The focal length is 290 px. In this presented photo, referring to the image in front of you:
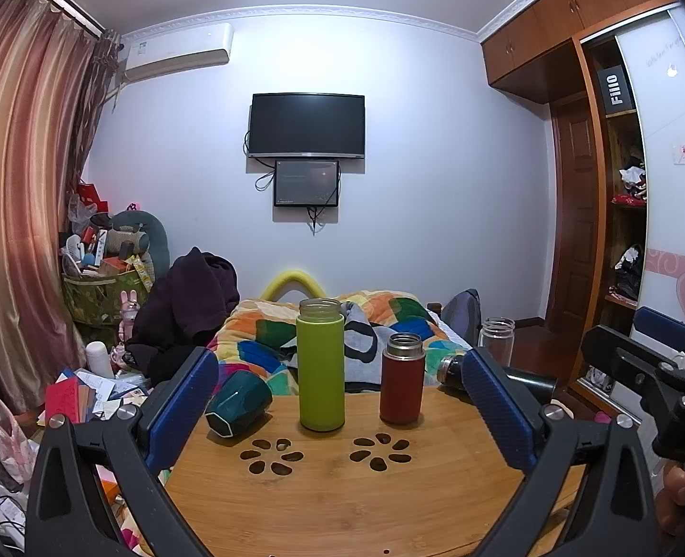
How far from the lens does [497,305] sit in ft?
7.149

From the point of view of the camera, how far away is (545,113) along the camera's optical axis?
1.872 meters

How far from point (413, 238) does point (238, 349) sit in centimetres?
149.2

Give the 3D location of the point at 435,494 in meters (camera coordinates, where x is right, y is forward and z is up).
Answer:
(0.098, 0.238, -0.231)

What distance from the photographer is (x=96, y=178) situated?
1.530 metres

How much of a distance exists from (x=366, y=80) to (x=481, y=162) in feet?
3.408

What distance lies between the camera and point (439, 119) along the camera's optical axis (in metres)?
1.806

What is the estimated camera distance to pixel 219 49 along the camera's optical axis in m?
1.378

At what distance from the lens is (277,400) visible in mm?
443

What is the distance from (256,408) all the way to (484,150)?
2.265m

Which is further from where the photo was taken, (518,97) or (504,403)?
(518,97)

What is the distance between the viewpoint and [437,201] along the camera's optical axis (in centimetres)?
193.0

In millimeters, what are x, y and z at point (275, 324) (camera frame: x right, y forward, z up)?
(-225, 958, -157)

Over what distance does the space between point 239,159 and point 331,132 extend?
0.616m

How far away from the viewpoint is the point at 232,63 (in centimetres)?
153.1

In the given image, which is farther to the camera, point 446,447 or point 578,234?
point 578,234

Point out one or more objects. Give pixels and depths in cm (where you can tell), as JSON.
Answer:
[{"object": "colourful quilt", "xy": [389, 321]}, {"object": "dark green cup", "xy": [237, 403], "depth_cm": 33.6}, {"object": "tall lime green bottle", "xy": [321, 372], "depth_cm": 35.6}, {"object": "red flask", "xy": [402, 379], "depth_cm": 36.6}, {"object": "wooden table", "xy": [341, 507], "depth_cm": 22.9}]

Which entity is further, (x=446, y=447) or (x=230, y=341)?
(x=230, y=341)
